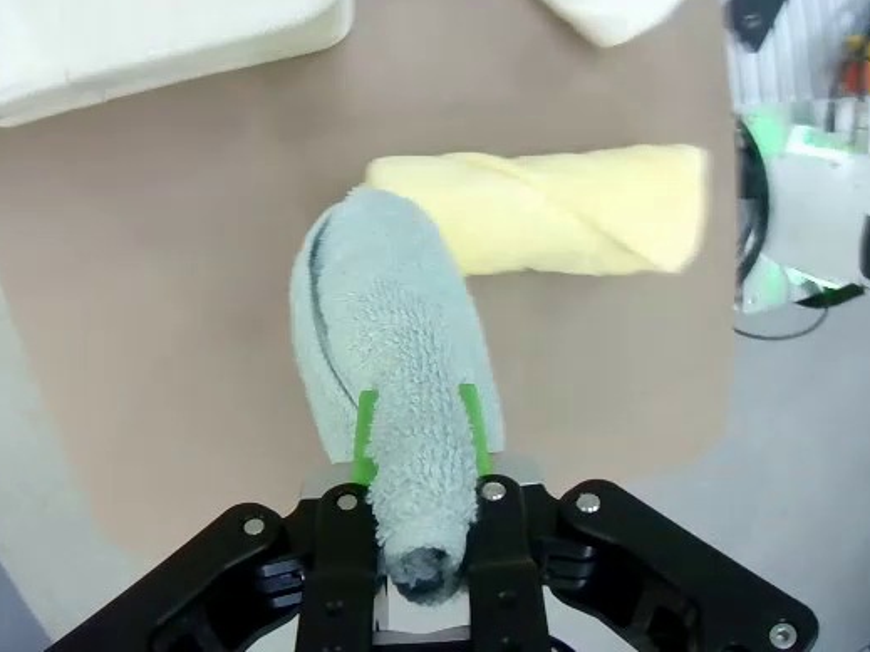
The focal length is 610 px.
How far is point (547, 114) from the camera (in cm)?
40.8
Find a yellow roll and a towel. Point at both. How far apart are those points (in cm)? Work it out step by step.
Yellow roll: at (614, 212), depth ≈ 35.2 cm
Towel: at (386, 324), depth ≈ 15.6 cm
Gap across the image ≈ 15.8 cm
Depth gap = 35.2 − 15.6 = 19.6 cm
Total distance = √(gap across the image² + depth gap²) = √(15.8² + 19.6²) = 25.2 cm
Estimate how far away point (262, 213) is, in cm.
42.1
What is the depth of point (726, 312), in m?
0.46
